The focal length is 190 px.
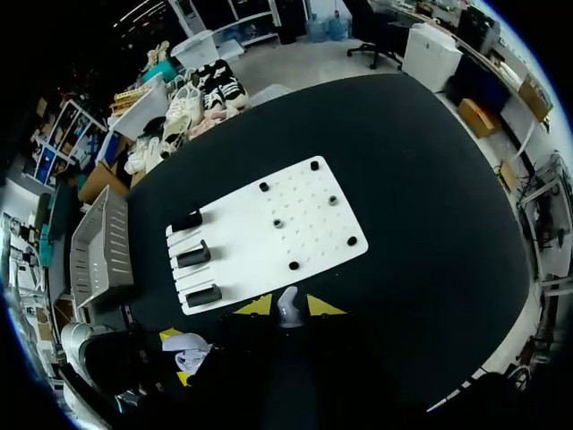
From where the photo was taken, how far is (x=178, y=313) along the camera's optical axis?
25.7cm

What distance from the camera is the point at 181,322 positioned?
0.253 m

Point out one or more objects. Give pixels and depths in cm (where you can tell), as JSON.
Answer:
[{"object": "stands", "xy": [194, 255], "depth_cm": 24.3}, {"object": "earbud", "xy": [286, 312]}]

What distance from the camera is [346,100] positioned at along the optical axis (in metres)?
0.309

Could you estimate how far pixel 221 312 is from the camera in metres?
0.248

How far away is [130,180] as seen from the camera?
112.1cm

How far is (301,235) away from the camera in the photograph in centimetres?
25.0

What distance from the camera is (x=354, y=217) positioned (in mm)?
244

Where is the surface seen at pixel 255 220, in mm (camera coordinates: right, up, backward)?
(-50, 6, -266)

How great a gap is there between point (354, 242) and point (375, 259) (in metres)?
0.041

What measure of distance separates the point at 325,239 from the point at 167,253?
0.274 metres

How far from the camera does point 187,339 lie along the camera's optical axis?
0.381ft

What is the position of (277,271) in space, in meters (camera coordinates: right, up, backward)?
(-0.018, -0.062, -0.244)

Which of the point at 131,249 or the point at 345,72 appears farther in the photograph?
the point at 345,72

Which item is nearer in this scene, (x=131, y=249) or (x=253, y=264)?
(x=253, y=264)

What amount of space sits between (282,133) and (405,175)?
0.721 feet

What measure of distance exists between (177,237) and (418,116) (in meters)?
0.521

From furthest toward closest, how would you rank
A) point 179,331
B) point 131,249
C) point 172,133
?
point 172,133 > point 131,249 > point 179,331
